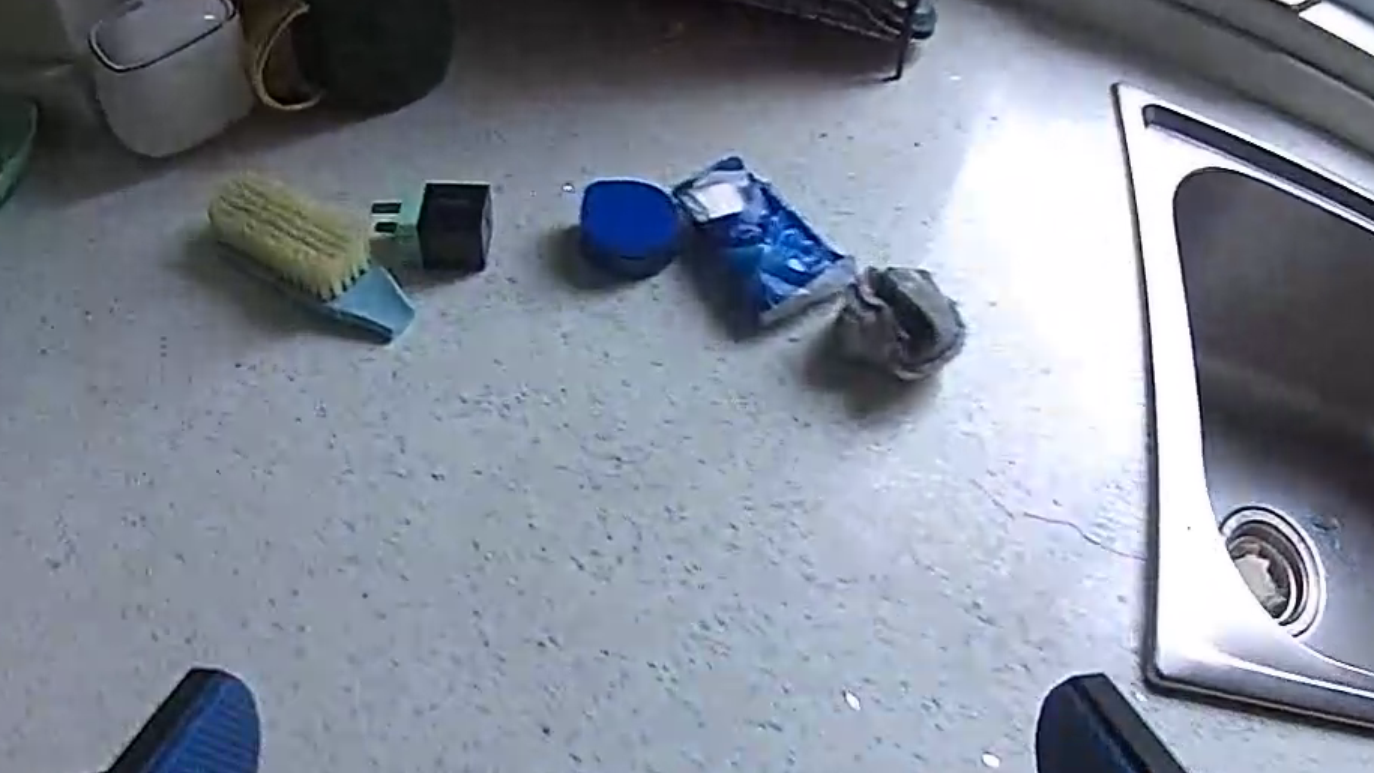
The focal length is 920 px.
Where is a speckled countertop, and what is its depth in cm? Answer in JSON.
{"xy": [568, 571], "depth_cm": 29.1}
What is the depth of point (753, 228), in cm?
36.2
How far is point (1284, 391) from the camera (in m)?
0.566
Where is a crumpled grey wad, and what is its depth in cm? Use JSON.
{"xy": [901, 318], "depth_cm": 33.3}
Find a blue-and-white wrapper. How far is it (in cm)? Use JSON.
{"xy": [759, 243], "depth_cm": 35.8}
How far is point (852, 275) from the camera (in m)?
0.363
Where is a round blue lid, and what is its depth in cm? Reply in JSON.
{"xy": [628, 225], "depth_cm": 35.7}
